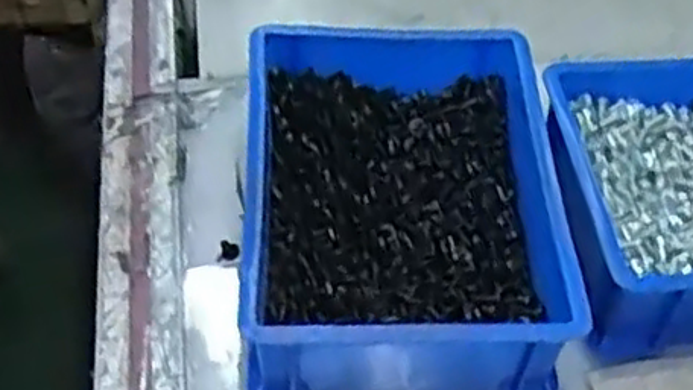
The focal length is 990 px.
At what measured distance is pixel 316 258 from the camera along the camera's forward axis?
46.6 centimetres

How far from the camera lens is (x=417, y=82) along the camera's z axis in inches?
21.18

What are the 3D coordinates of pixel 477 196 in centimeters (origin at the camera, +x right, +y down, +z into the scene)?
(6.7, 0.1, 50.0)

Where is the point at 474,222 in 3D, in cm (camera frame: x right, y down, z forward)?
(6.4, 1.4, 48.8)

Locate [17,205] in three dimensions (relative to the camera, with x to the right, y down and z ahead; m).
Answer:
(-0.452, 0.015, 1.389)

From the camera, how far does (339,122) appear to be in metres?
0.518

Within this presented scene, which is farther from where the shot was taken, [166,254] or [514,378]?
[166,254]

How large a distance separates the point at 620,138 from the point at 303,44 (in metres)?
0.172

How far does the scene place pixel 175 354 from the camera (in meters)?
0.461

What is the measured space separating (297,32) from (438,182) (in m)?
0.107

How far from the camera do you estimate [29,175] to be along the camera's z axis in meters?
1.384

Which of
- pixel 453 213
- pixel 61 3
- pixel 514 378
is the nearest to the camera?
pixel 514 378

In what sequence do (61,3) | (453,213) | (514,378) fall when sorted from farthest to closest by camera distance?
1. (61,3)
2. (453,213)
3. (514,378)

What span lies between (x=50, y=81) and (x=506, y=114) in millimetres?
973

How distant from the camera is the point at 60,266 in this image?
1.378m

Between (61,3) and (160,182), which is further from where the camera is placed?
(61,3)

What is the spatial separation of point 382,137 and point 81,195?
3.107 feet

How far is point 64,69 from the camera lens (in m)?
1.363

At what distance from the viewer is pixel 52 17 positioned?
132.7cm

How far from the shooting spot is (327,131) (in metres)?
0.512

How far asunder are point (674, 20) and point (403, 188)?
265 millimetres

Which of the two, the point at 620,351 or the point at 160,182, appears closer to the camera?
the point at 620,351

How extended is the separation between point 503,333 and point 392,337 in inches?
1.81
